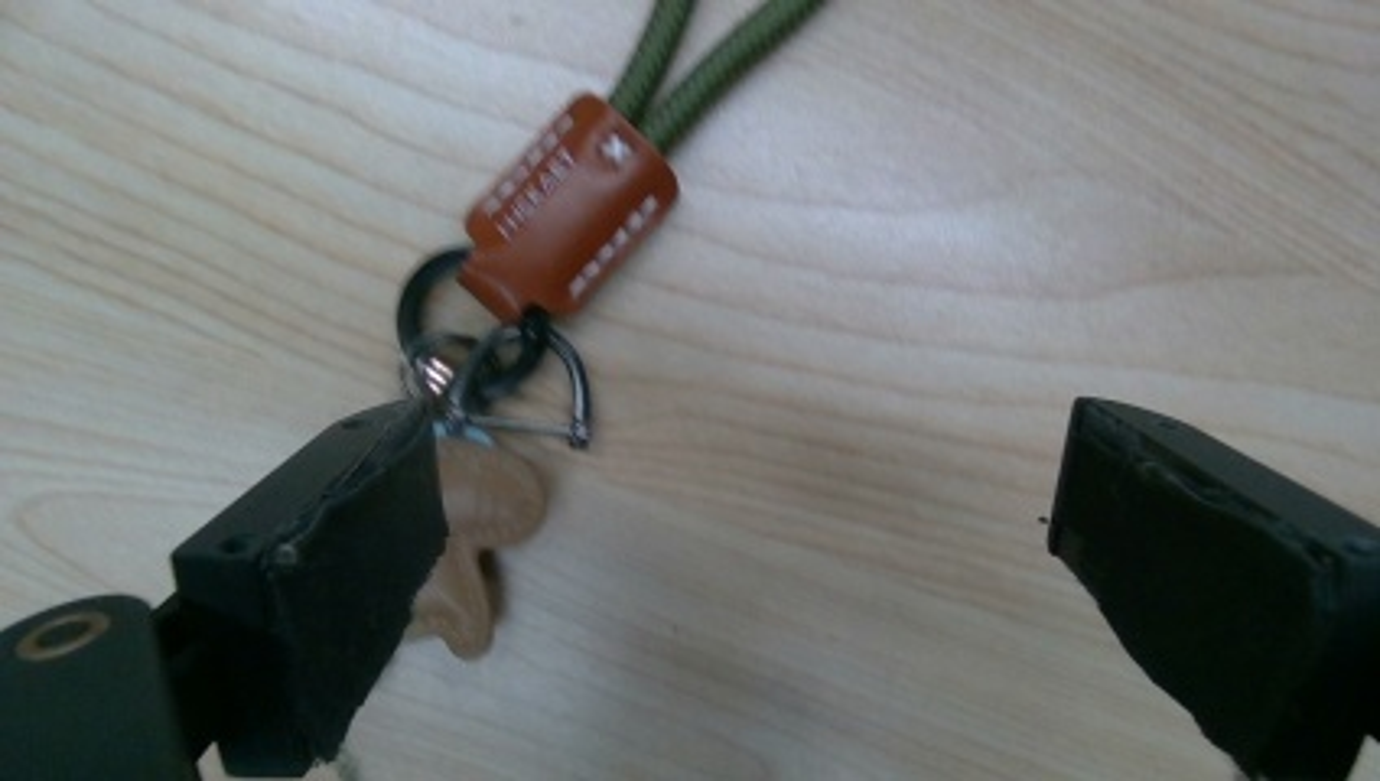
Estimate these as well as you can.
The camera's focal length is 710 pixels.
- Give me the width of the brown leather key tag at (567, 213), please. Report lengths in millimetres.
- 23mm
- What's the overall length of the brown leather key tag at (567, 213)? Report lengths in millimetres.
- 39mm
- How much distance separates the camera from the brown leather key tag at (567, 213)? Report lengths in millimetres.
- 119mm
